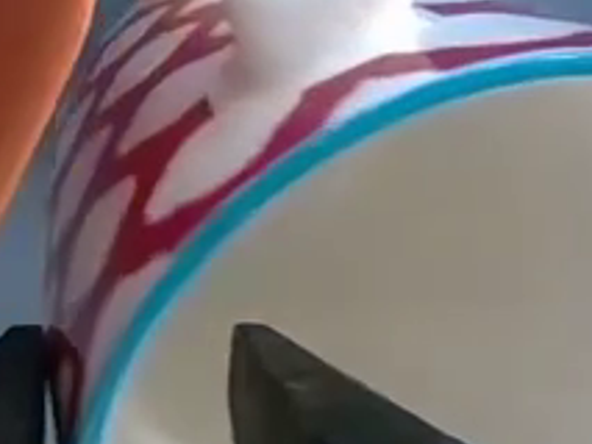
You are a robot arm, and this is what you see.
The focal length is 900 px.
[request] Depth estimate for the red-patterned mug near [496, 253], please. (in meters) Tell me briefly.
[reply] The range from the camera to the red-patterned mug near [496, 253] is 0.129 m.
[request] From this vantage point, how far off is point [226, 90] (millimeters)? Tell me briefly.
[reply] Relative to the camera, point [226, 90] sits at a depth of 97 mm.
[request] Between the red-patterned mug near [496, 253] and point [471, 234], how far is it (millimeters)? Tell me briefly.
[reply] A string stretched from point [471, 234] to the red-patterned mug near [496, 253] would measure 4 mm.
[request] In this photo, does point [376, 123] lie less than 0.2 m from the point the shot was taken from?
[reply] Yes.
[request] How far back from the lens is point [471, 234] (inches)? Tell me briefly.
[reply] Looking through the camera, point [471, 234] is about 5.0 in away.
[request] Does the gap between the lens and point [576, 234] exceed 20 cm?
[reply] No.
